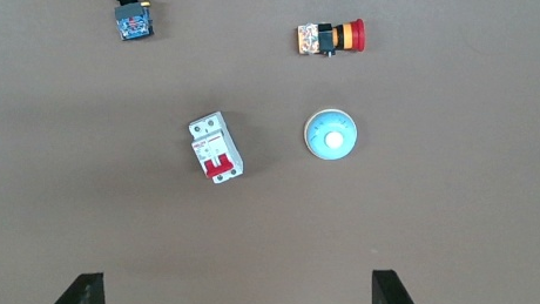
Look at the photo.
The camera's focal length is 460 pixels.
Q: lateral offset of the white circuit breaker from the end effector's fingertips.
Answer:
Something like 4.0 cm left.
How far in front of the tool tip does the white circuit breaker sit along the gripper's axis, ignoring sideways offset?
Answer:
Close to 34.5 cm.
